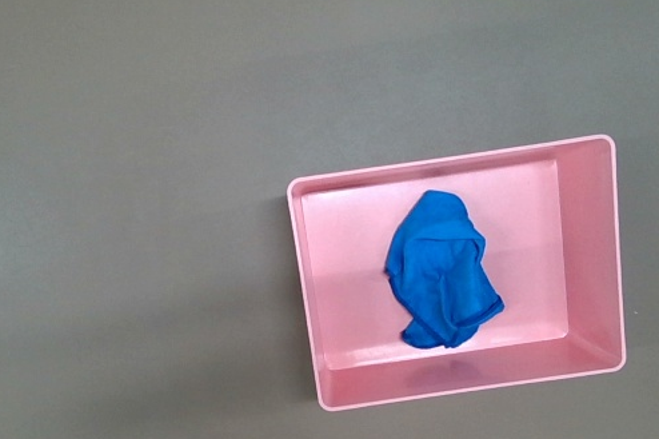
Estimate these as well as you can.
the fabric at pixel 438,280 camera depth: 59.6 centimeters
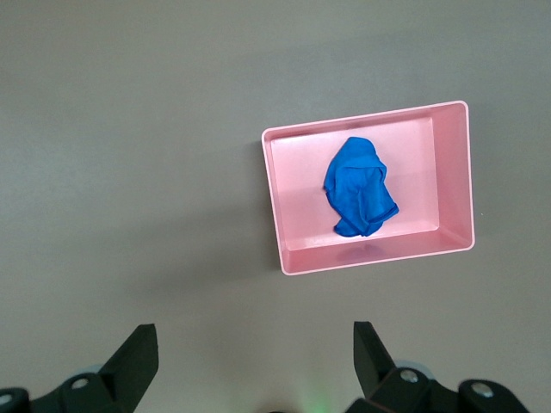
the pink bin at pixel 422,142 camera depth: 61.5 centimeters
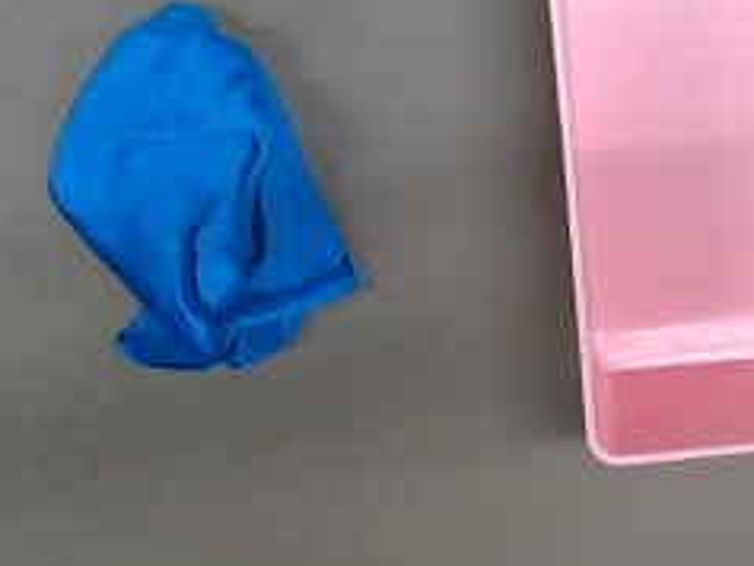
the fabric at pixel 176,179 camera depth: 61.0 centimeters
